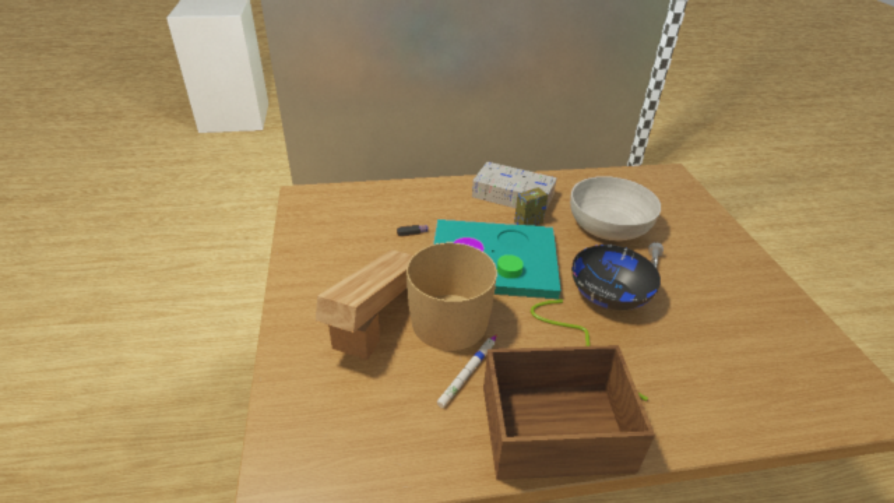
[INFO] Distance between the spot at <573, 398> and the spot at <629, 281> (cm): 25.6
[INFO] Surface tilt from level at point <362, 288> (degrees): 21
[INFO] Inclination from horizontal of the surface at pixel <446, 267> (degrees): 88
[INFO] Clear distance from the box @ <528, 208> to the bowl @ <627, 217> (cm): 4.3
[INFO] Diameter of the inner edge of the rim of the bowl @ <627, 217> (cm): 15.0
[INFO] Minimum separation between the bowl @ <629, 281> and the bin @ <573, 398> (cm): 11.4
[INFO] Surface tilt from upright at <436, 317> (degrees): 2
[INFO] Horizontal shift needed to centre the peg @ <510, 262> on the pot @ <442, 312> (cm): 13.5
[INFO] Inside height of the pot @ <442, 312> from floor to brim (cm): 9.7
